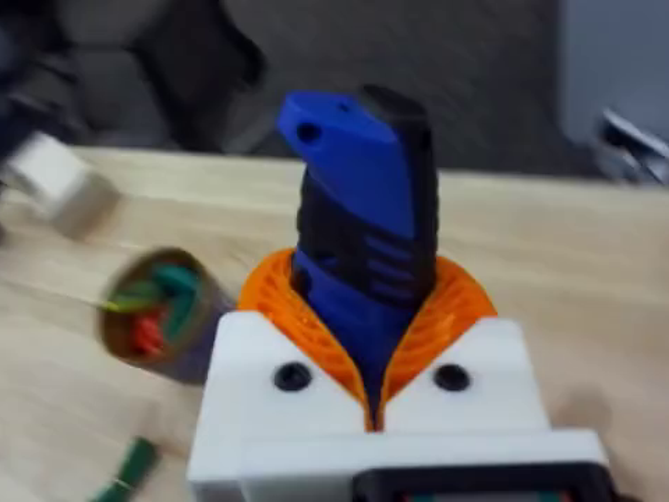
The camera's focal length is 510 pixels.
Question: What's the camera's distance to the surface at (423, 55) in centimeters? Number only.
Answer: 228

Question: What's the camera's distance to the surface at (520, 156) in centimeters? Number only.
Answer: 179

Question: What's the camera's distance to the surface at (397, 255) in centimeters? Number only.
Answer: 17

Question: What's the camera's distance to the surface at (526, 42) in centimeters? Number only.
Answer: 209

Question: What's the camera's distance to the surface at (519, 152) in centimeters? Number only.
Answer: 180

